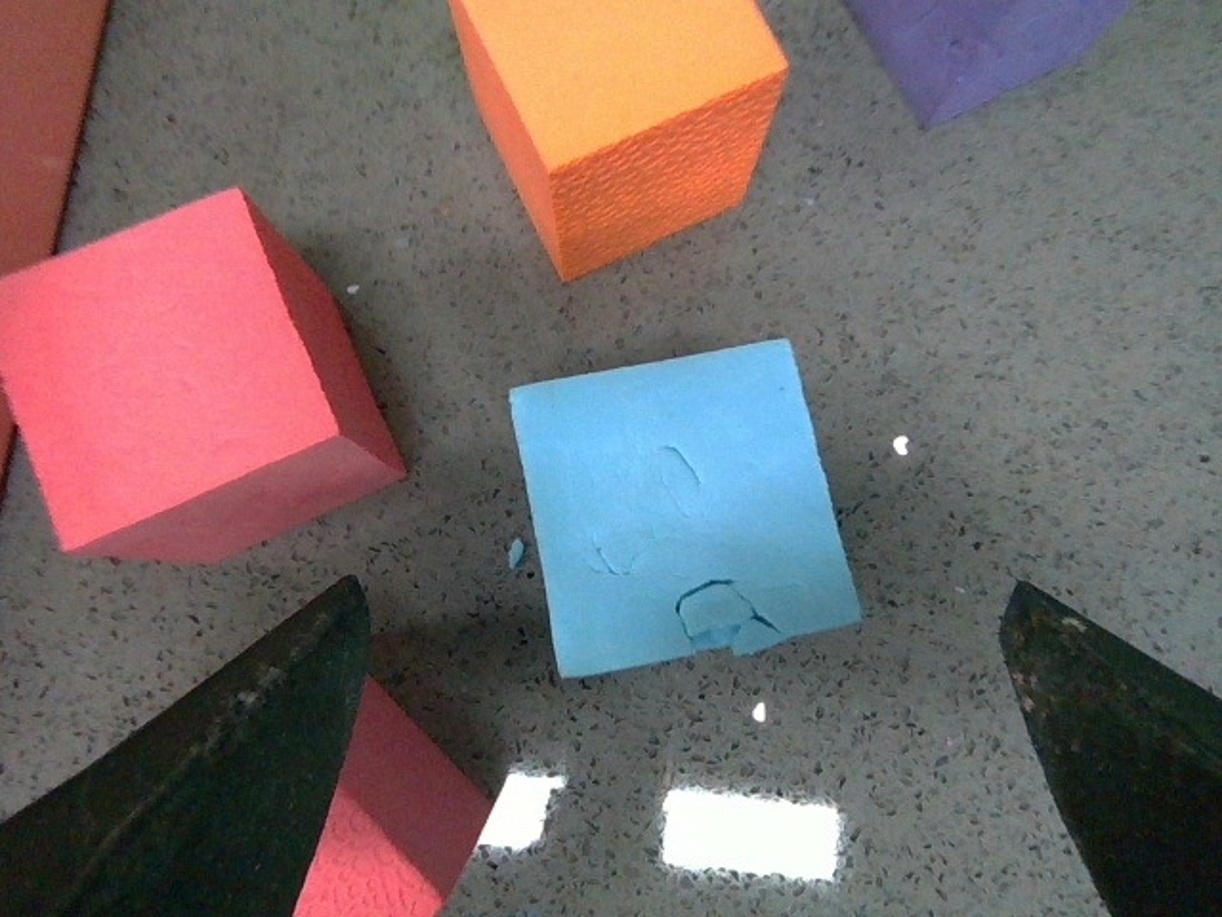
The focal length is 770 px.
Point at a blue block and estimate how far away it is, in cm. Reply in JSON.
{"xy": [690, 535], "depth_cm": 14.3}
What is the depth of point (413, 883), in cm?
13.0
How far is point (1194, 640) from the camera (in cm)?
20.4
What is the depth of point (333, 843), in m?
0.13
